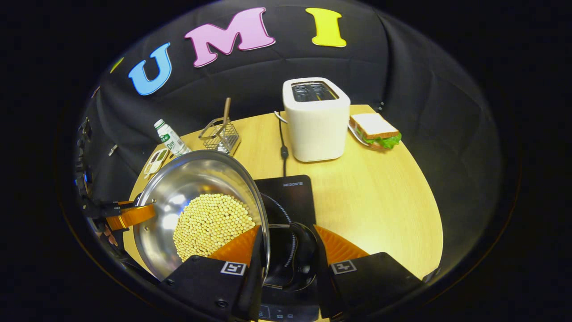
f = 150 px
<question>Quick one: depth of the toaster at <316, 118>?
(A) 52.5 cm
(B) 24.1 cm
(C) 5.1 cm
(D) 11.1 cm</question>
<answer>B</answer>
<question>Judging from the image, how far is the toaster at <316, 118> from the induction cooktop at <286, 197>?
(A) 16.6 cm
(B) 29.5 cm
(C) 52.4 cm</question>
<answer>A</answer>
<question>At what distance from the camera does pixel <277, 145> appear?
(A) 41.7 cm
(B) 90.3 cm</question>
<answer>A</answer>
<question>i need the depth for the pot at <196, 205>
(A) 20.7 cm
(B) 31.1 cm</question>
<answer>A</answer>
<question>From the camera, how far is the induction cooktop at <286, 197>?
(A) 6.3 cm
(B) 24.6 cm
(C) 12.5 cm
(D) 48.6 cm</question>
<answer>B</answer>
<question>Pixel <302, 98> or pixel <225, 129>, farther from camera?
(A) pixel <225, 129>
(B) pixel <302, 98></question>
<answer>A</answer>
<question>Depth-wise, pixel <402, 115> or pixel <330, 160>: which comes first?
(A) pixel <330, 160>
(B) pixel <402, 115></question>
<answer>A</answer>
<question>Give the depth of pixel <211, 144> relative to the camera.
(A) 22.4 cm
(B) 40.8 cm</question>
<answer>B</answer>
